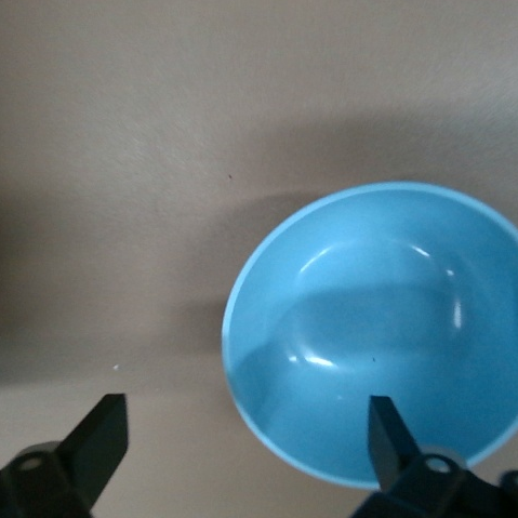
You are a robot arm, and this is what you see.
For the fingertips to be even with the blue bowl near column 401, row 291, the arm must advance 5.4 cm.
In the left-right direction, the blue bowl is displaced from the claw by 7.6 cm to the right.
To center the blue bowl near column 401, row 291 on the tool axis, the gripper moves 7.6 cm to the right and 4.3 cm up.
